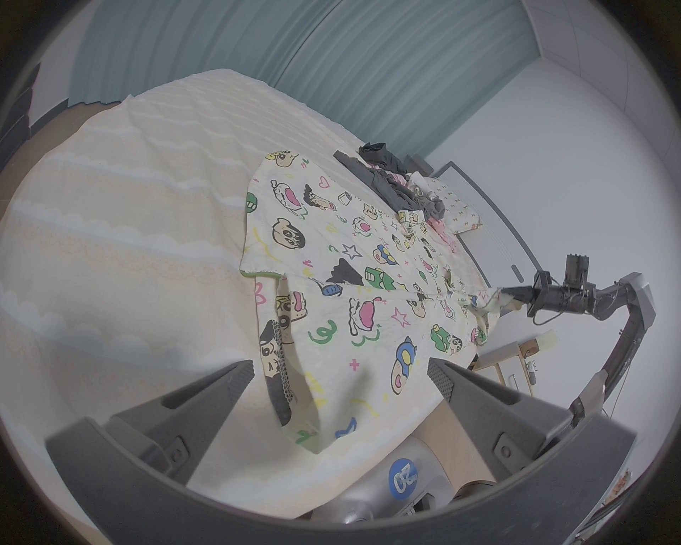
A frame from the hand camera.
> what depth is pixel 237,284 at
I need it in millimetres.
125
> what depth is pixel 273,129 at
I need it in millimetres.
344
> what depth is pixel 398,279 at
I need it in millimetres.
278
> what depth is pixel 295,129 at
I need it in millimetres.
429
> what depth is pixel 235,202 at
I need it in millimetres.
165
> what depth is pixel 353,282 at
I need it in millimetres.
195
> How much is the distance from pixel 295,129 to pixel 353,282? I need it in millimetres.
493
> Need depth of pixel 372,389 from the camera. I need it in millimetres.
113
